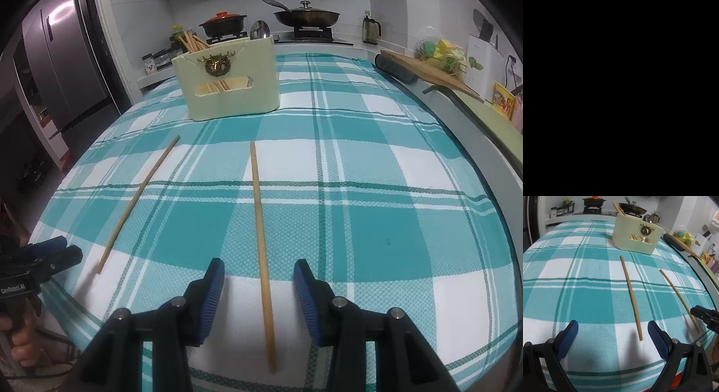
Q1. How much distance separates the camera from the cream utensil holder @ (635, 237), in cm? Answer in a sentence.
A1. Along the camera's viewing axis, the cream utensil holder @ (635, 237) is 24.1 centimetres out.

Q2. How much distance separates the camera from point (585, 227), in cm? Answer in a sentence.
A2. Along the camera's viewing axis, point (585, 227) is 35.0 centimetres out.

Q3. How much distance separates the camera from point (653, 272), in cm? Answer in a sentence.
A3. Along the camera's viewing axis, point (653, 272) is 23.0 centimetres out.

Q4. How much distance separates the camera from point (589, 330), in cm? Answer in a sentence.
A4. Along the camera's viewing axis, point (589, 330) is 11.0 centimetres out.

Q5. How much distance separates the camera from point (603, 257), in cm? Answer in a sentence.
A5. Along the camera's viewing axis, point (603, 257) is 21.5 centimetres out.

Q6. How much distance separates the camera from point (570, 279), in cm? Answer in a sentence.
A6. Along the camera's viewing axis, point (570, 279) is 15.1 centimetres out.

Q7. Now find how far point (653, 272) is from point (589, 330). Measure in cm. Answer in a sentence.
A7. distance from point (589, 330) to point (653, 272) is roughly 20.3 centimetres

